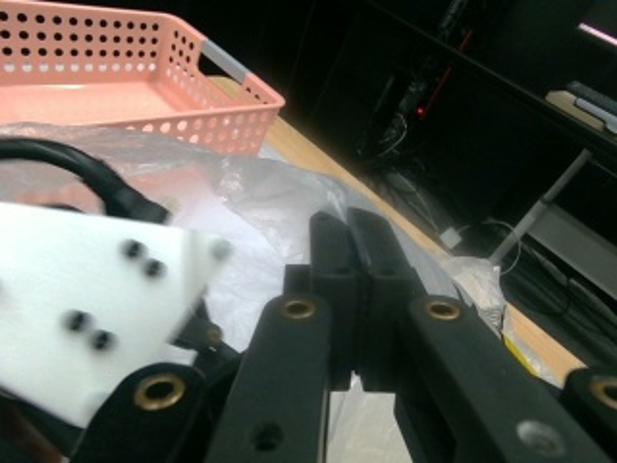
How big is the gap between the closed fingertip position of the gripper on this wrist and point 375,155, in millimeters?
1844

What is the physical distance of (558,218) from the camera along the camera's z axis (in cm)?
148.2

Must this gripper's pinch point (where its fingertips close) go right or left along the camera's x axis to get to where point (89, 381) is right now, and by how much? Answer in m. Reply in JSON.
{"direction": "left", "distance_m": 0.063}

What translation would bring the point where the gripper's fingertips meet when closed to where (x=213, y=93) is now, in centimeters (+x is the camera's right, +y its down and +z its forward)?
(-11.6, -16.0, 35.4)

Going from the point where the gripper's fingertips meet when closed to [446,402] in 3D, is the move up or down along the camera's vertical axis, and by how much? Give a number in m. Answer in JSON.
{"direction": "down", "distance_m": 0.017}

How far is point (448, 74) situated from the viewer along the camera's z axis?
186.9 cm

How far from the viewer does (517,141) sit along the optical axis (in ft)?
5.19

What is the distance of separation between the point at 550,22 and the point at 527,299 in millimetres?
1065

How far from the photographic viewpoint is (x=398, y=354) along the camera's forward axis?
79 millimetres

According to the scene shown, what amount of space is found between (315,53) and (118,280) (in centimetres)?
142.8

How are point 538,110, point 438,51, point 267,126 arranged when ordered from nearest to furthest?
point 267,126 < point 538,110 < point 438,51

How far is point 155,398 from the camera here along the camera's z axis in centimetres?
5.8

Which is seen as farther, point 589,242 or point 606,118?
point 589,242

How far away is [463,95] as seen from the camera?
181.2cm

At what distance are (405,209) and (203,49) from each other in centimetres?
151.2

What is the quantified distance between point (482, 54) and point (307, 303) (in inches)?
79.90

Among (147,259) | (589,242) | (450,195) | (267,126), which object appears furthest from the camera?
(450,195)

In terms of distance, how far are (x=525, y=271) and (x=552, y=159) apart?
54.1cm

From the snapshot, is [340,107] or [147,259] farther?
[340,107]

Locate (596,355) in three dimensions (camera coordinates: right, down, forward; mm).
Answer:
(1059, 458, 1520)

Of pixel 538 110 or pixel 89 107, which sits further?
pixel 538 110

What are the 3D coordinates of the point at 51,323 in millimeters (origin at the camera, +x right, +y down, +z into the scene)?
(-58, 21, 94)

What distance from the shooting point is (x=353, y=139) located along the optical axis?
5.570 feet

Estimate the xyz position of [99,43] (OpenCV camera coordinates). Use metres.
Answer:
(-0.224, -0.202, 0.448)

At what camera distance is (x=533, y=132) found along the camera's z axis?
1.53 meters

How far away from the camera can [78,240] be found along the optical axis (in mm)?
100

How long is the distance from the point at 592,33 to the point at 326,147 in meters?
0.93
